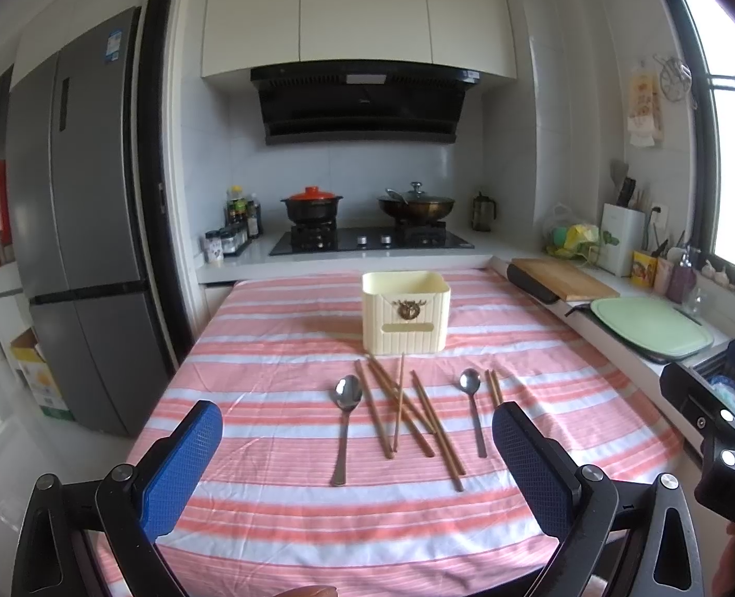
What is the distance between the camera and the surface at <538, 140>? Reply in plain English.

Looks like 38.9 in.

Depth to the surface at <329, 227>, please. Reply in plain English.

48.7 in from the camera.

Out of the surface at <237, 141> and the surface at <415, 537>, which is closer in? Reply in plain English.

The surface at <415, 537> is nearer the lens.

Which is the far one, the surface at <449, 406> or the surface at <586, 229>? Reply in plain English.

Probably the surface at <586, 229>.

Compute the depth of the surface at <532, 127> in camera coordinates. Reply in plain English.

The camera is 39.1 in from the surface at <532, 127>.

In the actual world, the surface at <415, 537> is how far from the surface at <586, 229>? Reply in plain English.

Just about 42.3 in.

